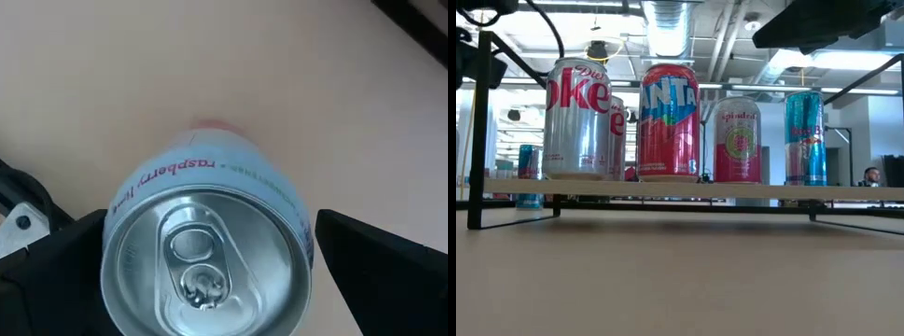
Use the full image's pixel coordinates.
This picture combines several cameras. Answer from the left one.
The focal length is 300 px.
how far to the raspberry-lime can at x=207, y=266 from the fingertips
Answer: 2.8 centimetres
